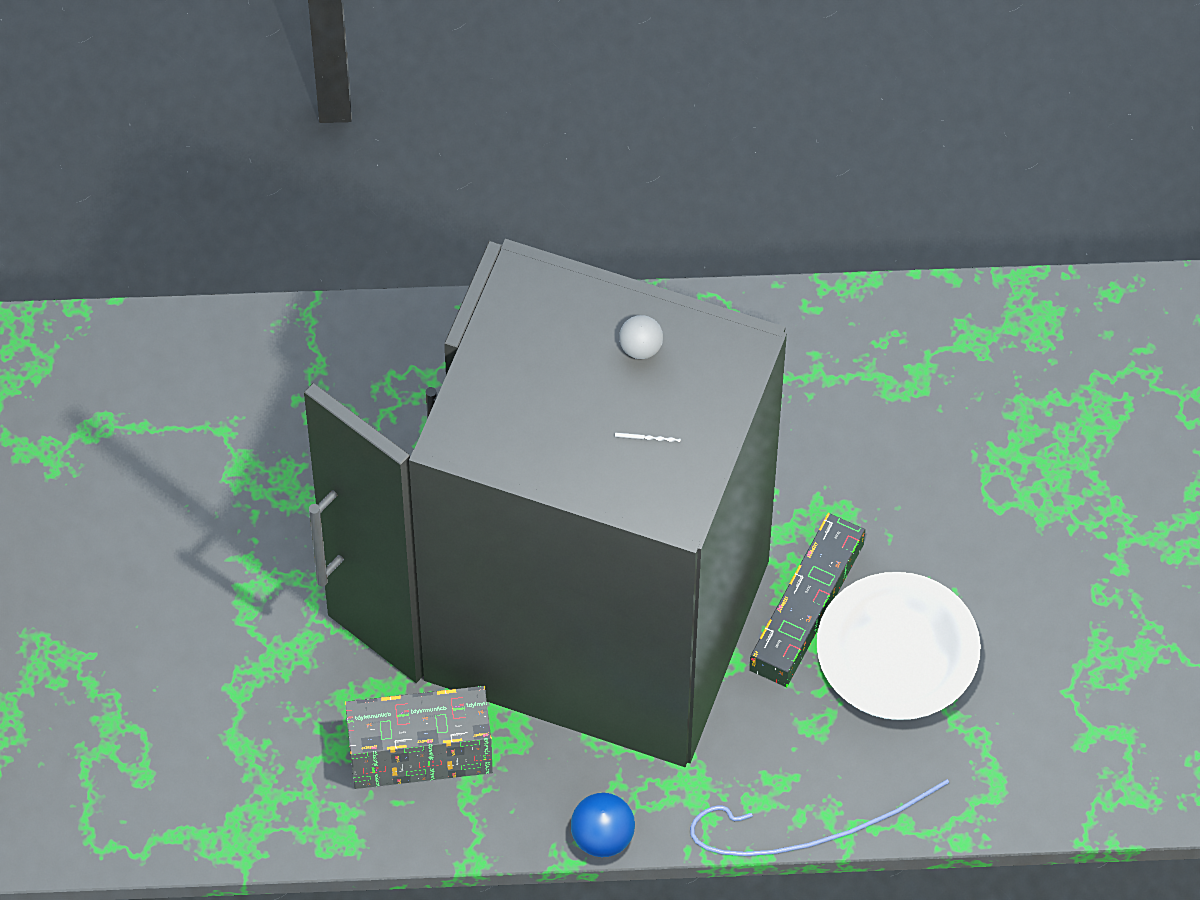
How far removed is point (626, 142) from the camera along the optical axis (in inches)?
249.62

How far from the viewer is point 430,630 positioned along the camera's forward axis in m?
4.80

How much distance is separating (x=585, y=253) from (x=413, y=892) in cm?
95.5

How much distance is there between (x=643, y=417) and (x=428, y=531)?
259 millimetres

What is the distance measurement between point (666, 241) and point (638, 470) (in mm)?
1815

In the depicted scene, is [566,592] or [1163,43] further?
[1163,43]

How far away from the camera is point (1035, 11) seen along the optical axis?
644.4cm

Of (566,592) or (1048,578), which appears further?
(1048,578)

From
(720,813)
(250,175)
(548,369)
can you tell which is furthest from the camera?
(250,175)

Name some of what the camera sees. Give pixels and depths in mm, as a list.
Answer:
- box (419, 737): 4789 mm

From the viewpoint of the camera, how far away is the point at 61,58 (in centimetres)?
640.2

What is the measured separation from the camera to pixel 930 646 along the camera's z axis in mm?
4933

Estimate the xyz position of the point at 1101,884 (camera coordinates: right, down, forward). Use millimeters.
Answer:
(629, 545, 5823)

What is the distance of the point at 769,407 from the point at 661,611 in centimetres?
23.0

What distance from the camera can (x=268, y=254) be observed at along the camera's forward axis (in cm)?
625.4

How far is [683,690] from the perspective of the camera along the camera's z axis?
4709 millimetres

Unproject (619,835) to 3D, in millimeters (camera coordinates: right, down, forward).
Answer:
(20, 397, 4775)

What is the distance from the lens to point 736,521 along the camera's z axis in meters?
4.62
